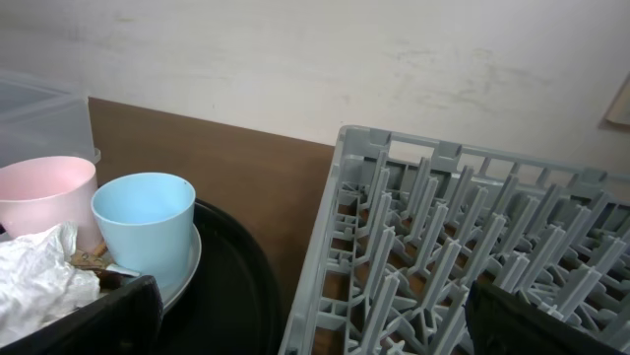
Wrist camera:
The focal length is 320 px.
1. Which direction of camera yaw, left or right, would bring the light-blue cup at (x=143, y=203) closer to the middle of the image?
Left.
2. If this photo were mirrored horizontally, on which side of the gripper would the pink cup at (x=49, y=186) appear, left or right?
Right.
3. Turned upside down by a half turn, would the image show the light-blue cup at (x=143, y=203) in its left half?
No.
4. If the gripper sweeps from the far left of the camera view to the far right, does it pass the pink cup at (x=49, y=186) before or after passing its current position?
Before.
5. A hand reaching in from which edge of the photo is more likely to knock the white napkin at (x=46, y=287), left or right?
Left.
